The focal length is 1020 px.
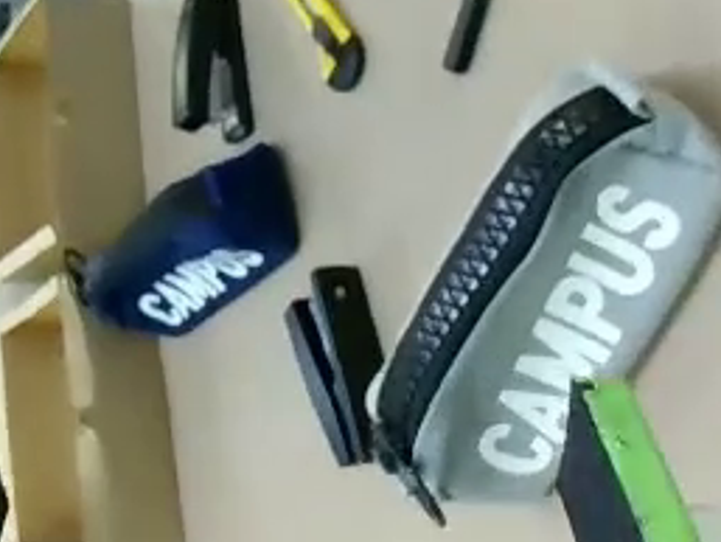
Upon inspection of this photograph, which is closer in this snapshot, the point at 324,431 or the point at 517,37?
the point at 517,37

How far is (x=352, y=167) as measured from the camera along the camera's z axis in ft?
2.09

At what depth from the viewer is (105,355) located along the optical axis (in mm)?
822

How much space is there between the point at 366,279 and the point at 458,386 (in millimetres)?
185

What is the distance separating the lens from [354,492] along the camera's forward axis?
637 millimetres

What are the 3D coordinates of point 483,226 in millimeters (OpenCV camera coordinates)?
(51, -18, 415)

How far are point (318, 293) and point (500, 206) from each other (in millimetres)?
222

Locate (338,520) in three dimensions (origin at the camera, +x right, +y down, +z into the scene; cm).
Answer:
(-1.2, 16.1, 64.8)

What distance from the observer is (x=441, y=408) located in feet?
1.49

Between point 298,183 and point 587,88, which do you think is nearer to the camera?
point 587,88

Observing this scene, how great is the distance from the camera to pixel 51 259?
87.9 cm

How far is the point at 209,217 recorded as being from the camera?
65.1 centimetres

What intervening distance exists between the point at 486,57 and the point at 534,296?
0.16 metres

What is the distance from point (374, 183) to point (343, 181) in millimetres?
31

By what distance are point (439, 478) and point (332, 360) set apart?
0.16 meters

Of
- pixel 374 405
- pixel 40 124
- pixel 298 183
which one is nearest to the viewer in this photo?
pixel 374 405

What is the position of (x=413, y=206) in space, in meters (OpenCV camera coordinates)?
(0.031, -0.037, 0.591)

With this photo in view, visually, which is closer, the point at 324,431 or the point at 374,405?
the point at 374,405

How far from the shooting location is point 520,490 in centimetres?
48.9

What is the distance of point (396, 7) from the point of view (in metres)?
0.60

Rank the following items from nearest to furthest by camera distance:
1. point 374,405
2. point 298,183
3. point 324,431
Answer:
point 374,405, point 324,431, point 298,183

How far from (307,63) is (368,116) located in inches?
3.28

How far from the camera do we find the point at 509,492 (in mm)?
489
